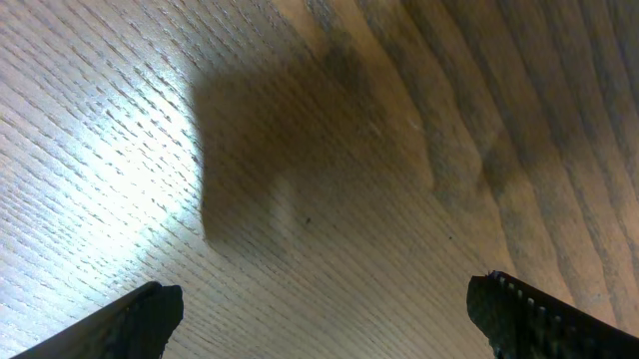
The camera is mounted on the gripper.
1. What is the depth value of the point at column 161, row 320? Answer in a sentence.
The distance from the camera to the point at column 161, row 320 comes out to 9.5 cm.
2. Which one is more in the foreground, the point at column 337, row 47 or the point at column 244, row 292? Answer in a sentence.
Of the point at column 337, row 47 and the point at column 244, row 292, the camera is closer to the point at column 337, row 47.
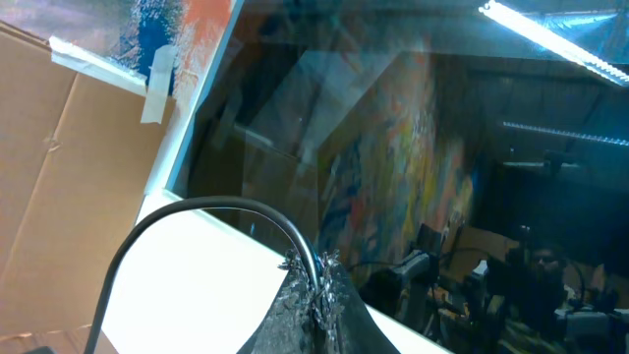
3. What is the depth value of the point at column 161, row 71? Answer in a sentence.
The distance from the camera to the point at column 161, row 71 comes out to 81.6 cm.
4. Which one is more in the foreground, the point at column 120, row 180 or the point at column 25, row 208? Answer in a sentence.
Of the point at column 120, row 180 and the point at column 25, row 208, the camera is closer to the point at column 25, row 208.
